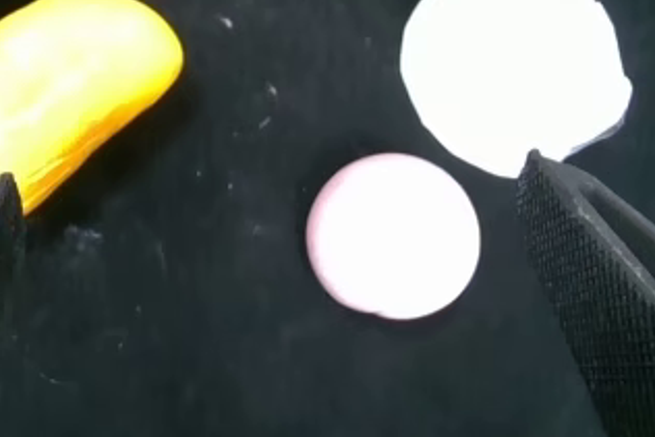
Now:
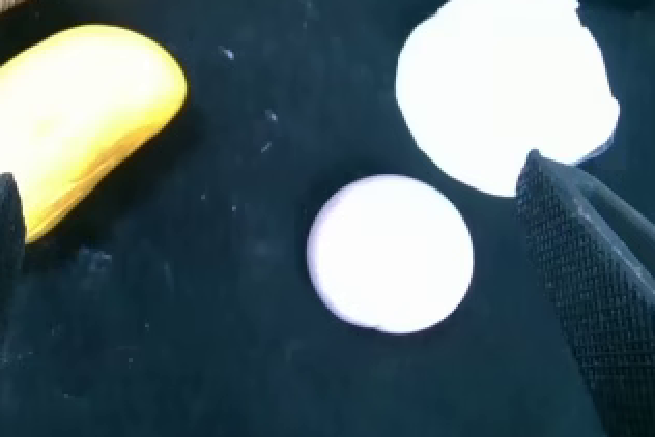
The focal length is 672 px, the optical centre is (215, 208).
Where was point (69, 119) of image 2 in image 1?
[57, 89]
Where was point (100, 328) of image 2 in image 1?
[89, 311]
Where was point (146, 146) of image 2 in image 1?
[138, 119]
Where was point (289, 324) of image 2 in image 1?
[286, 308]
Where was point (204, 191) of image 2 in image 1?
[199, 168]
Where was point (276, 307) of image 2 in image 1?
[273, 290]
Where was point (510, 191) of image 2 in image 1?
[516, 172]
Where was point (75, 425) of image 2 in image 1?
[62, 412]
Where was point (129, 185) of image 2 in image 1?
[120, 160]
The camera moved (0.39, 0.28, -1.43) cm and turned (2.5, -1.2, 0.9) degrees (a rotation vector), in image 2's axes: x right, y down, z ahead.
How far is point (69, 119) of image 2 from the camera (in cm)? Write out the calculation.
In image 1: (57, 89)
Lens distortion: small
Corrected for the turn = (57, 89) rotated by (-2.5, 1.2, -0.9) degrees = (71, 122)
Disparity in y = 122 - 119 = 3 px, too small to triangulate
Estimated depth ~ 24.4 cm
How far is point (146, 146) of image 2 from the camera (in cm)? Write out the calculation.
In image 1: (138, 119)
Lens distortion: small
Corrected for the turn = (138, 119) rotated by (-2.5, 1.2, -0.9) degrees = (151, 150)
Disparity in x = 151 - 146 = 5 px, too small to triangulate
Estimated depth ~ 29.7 cm
